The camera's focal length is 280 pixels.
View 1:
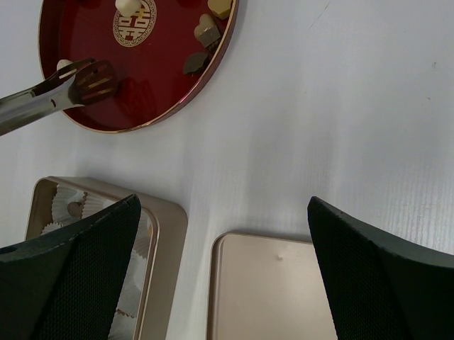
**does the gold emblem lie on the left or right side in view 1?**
Left.

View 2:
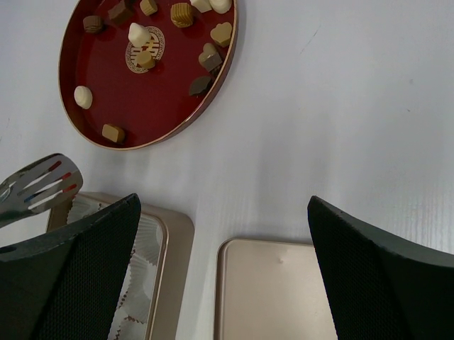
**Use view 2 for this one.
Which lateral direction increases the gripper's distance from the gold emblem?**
Right.

